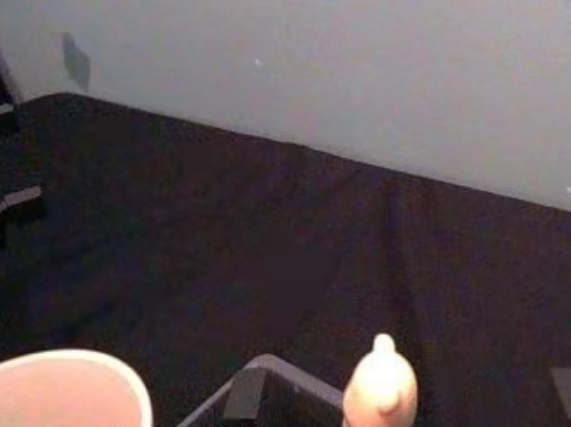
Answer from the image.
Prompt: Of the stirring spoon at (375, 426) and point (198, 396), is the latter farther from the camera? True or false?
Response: True

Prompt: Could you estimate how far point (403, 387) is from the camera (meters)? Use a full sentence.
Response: Looking through the camera, point (403, 387) is about 0.153 meters away.

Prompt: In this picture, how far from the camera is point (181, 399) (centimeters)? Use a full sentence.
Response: Looking through the camera, point (181, 399) is about 38.6 centimeters away.

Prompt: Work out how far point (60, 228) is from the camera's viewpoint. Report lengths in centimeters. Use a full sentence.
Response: Point (60, 228) lies at roughly 59.3 centimeters from the camera.

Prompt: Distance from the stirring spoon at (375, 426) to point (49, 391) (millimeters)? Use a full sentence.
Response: From point (49, 391) to the stirring spoon at (375, 426) it is 222 millimeters.

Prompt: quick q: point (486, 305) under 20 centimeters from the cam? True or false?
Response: False

